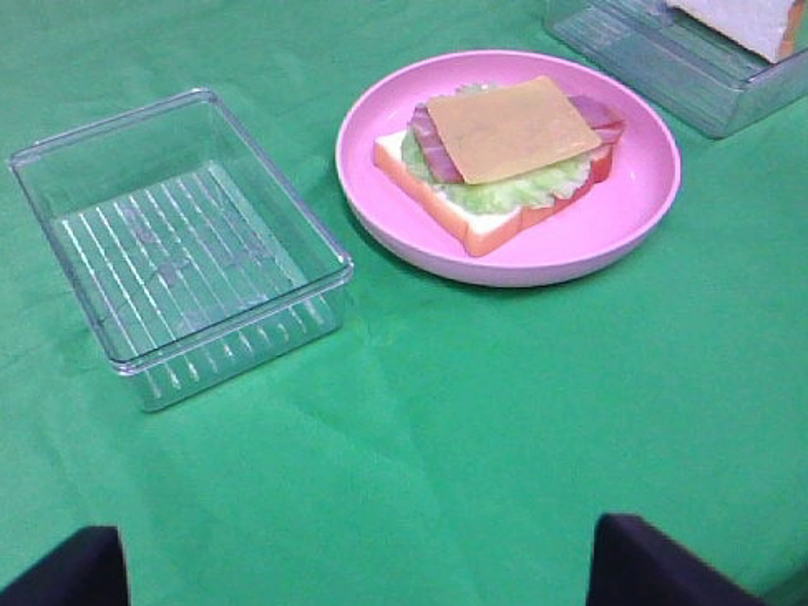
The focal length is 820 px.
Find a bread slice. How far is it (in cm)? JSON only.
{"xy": [764, 25], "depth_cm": 60.0}
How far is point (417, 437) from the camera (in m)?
0.417
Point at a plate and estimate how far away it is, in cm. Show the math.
Position in the image: (586, 236)
Opposite edges: (337, 168), (681, 168)
Size in pixels = 681 - 337 = 344 px
Real size ≈ 20.6 cm
Distance = focal length * real size / size in pixels = 820 * 20.6 / 344 = 49.1 cm
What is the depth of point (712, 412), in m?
0.424
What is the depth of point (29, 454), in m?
0.417
